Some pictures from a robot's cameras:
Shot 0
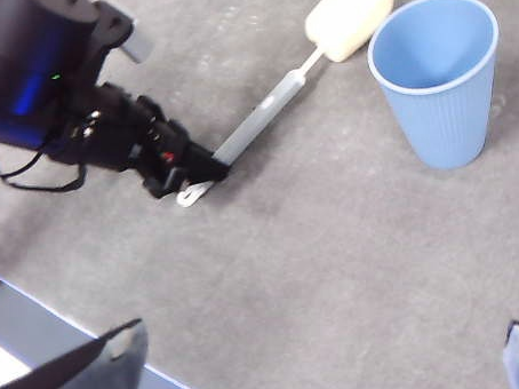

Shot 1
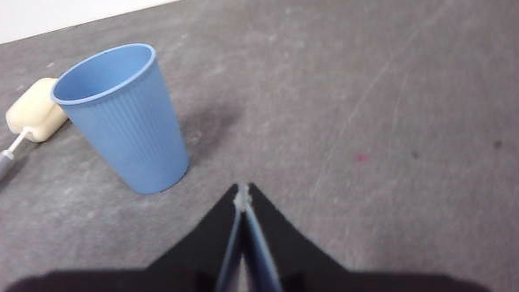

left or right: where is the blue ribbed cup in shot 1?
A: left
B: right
A: left
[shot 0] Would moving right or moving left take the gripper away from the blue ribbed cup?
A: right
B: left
B: left
